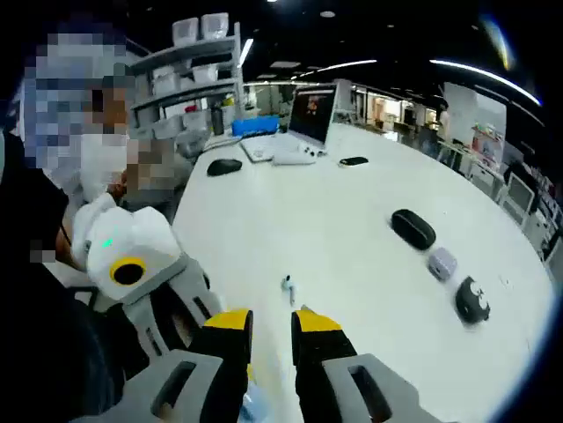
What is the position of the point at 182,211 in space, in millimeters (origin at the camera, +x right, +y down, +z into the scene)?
(-187, -24, 345)

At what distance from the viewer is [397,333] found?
0.140 metres

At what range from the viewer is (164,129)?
5.178 feet

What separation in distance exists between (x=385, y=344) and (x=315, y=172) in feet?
1.354

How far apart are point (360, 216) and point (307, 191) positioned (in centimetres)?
12.4

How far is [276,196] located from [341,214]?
0.430ft

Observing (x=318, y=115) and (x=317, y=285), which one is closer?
(x=317, y=285)

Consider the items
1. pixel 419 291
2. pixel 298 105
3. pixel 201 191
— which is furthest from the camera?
pixel 298 105

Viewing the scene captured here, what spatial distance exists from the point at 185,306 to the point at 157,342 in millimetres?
42

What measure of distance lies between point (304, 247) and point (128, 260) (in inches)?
8.36

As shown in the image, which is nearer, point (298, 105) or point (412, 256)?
point (412, 256)

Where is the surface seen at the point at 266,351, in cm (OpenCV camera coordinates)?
(-0.8, 12.0, 14.5)

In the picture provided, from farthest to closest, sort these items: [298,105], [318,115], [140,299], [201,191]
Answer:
[298,105], [318,115], [201,191], [140,299]

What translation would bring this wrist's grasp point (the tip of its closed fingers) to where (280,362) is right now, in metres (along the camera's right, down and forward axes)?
(-0.006, 0.072, 0.008)

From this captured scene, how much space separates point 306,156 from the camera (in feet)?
1.604

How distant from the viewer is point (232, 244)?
0.265 metres

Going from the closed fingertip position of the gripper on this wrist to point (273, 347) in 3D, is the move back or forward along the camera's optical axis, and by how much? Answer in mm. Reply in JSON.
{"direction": "forward", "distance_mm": 21}

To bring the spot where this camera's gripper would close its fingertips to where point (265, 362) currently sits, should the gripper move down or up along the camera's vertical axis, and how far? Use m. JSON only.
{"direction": "down", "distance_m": 0.072}

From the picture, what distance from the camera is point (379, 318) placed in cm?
15.9

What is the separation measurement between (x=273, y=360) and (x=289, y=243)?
0.159 m

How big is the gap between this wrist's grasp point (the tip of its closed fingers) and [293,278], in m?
0.086

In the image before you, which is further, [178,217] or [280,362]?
[178,217]

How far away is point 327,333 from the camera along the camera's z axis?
7.5 centimetres

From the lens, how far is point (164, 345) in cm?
10.5

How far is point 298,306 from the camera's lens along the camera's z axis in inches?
7.23

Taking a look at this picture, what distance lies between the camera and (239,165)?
48.9cm

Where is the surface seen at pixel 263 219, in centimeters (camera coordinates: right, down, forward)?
(-1.8, -0.6, 30.7)
